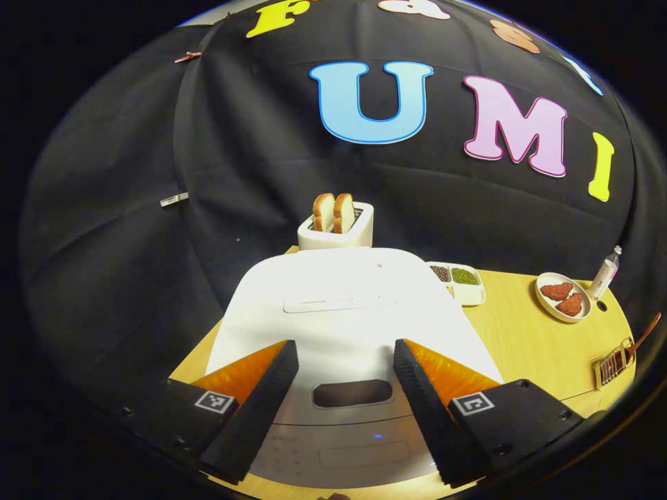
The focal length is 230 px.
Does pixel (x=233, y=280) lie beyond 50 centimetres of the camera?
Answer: yes
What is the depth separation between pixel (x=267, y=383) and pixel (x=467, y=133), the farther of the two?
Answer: Roughly 32.6 centimetres.
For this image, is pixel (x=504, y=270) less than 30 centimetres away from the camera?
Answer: no
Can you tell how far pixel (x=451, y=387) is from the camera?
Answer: Its depth is about 8.0 centimetres.
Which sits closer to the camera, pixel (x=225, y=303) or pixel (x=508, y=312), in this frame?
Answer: That's pixel (x=508, y=312).
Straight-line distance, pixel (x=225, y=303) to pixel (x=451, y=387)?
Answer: My estimate is 94.2 centimetres.
